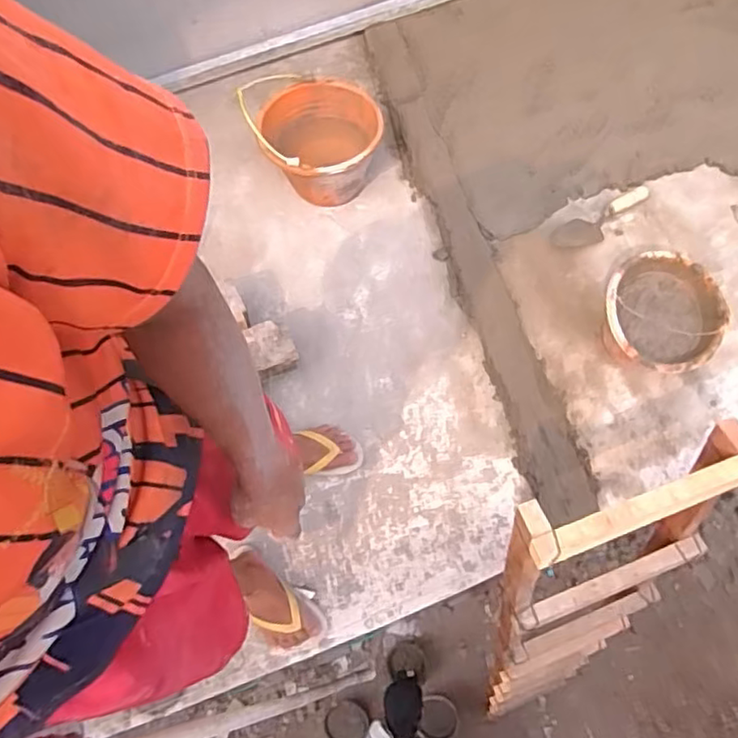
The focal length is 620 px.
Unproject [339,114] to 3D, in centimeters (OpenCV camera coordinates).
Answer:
(-7.5, -63.9, 153.5)

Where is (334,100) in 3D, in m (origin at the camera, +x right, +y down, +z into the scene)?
(-0.083, -0.656, 1.490)

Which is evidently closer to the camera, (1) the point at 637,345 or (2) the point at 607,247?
(1) the point at 637,345

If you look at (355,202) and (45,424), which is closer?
(45,424)

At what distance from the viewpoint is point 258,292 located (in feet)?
4.95

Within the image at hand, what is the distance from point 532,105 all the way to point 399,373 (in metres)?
0.81

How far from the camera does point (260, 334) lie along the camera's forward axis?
1.32m

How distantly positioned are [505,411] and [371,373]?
31.4 centimetres

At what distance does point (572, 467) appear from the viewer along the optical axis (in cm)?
123.7

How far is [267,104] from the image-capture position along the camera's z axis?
144.1cm

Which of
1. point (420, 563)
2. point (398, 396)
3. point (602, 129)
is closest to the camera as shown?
point (420, 563)

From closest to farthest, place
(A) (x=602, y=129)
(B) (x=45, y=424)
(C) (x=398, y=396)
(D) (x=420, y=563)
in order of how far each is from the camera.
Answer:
(B) (x=45, y=424), (D) (x=420, y=563), (C) (x=398, y=396), (A) (x=602, y=129)

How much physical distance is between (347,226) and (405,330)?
321 millimetres

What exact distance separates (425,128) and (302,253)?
47.9 centimetres

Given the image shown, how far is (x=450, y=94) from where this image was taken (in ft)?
5.35

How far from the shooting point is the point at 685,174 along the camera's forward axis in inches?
60.58

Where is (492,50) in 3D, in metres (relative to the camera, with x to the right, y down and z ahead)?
(0.339, -0.870, 1.652)

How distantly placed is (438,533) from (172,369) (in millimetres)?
968

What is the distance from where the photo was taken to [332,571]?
4.197 ft

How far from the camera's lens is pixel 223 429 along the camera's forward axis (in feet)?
1.59

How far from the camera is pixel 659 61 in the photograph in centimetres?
164.8

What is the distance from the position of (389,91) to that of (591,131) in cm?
55.0

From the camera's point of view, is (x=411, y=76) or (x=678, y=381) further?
(x=411, y=76)
